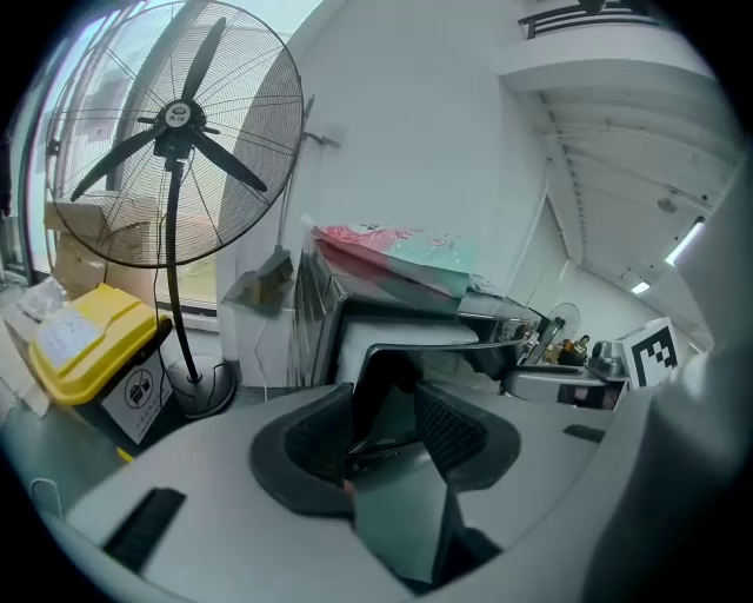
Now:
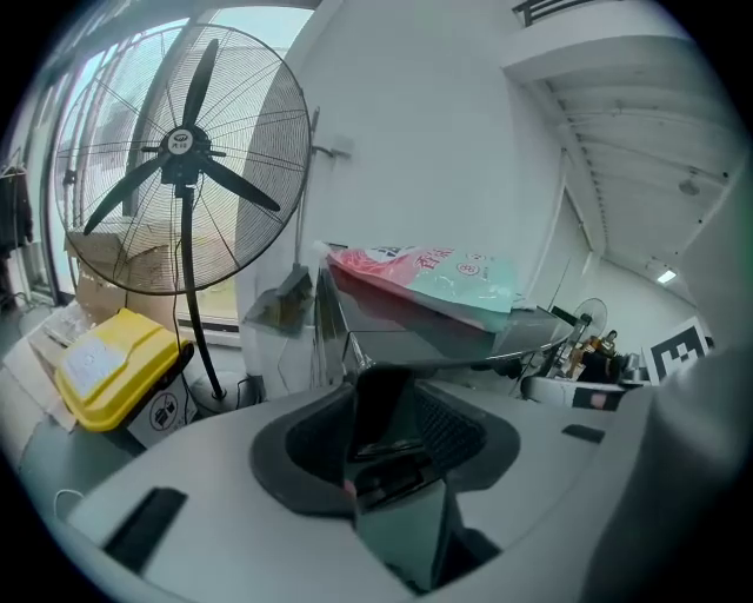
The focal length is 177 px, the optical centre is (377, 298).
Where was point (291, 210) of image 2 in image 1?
[277, 191]
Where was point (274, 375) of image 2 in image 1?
[251, 358]
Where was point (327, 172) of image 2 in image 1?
[316, 158]
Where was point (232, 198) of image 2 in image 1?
[220, 176]
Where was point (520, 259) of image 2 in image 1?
[497, 258]
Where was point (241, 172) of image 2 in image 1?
[232, 151]
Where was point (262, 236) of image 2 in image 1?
[247, 215]
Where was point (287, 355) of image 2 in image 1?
[265, 337]
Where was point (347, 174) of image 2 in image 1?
[335, 162]
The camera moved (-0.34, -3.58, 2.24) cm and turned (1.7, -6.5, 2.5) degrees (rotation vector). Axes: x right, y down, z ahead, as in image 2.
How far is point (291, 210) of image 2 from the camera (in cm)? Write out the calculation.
In image 1: (277, 191)
Lens distortion: too large to triangulate
Depth: about 51.6 cm
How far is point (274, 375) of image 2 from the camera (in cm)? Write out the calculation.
In image 1: (251, 358)
Lens distortion: too large to triangulate
Depth: about 70.6 cm
